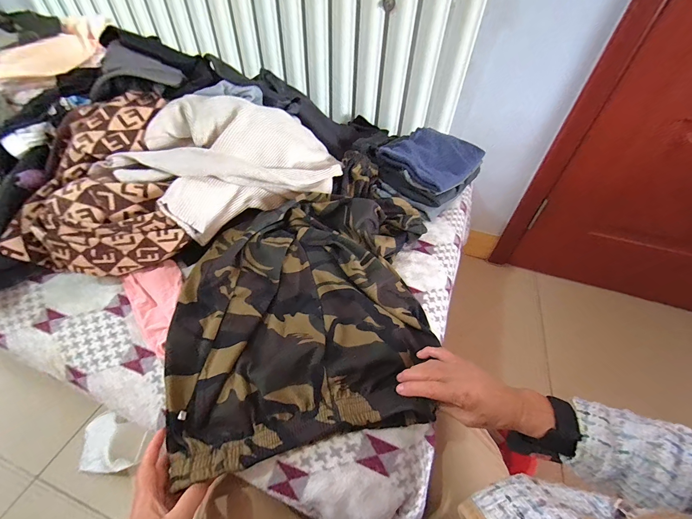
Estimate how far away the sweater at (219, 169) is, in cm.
57.5
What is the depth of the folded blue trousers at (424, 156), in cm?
77.6
